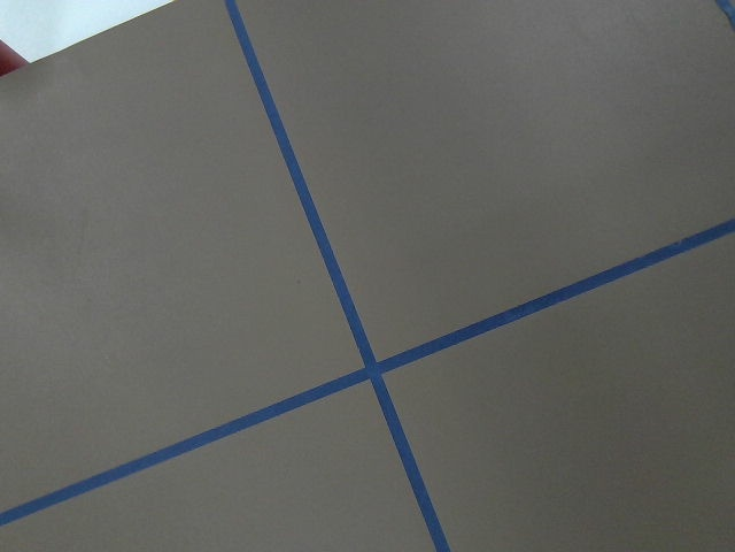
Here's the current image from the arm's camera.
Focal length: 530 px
[request] Tell me the distance from the viewpoint to the spot at [620, 253]. I need it in cm. Leave out the unit.
[reply] 43.3
[request] What distance is there between the spot at [167, 436] and the spot at [486, 328], in cm? Leave out the unit.
[reply] 27.8
[request] Find the distance between the spot at [248, 315] and the camera. I need it in cm. Leave out the unit.
[reply] 45.3
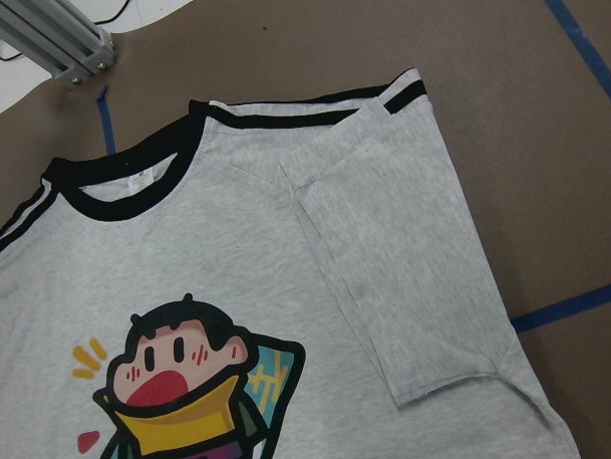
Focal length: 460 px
[request] Tell me the distance from the viewpoint to the spot at [183, 183]. I need it in cm. Leave out the unit.
[reply] 41.6
[request] What distance is there between the spot at [473, 193] and the spot at [336, 249], in cm? Leave out the unit.
[reply] 10.6
[request] Find the distance between the spot at [198, 289] and the camera. I need it in cm. Leave out the unit.
[reply] 38.3
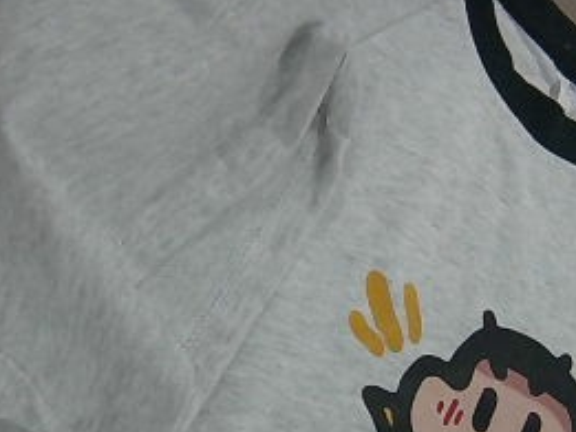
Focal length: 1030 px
[request] Tell me the distance from the viewpoint to the spot at [184, 234]. I need it in cm. Leave out the unit.
[reply] 35.3
[request] What distance is there between the spot at [29, 292] and the spot at [336, 411], in cm? Leave out the unit.
[reply] 13.2
[request] Find the distance between the spot at [62, 267] and the camera. I need it in cm. Leave out the unit.
[reply] 29.4
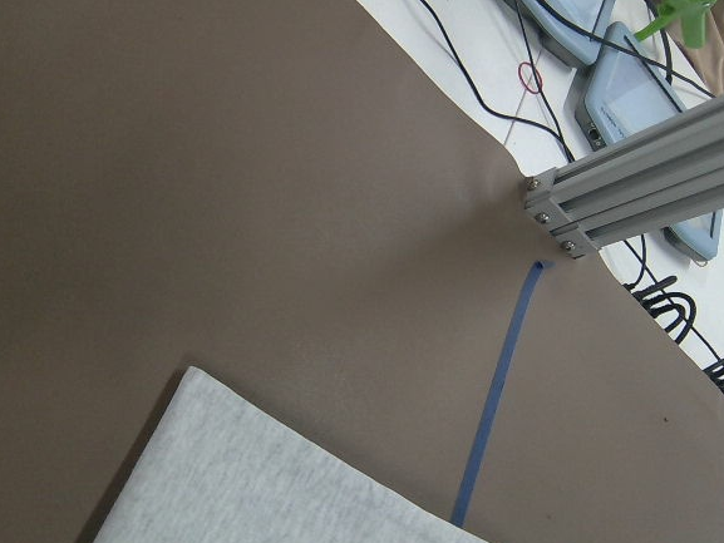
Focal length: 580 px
[request] Tell me the distance from the viewpoint to the spot at [137, 49]. I need it in cm. Leave out the unit.
[reply] 28.5
[request] What distance is there between the spot at [418, 237] and the spot at [137, 49], in cm? Leave out the unit.
[reply] 18.7
[request] Find the distance between the spot at [358, 256] and the camera. I need it in cm. Leave out the unit.
[reply] 33.3
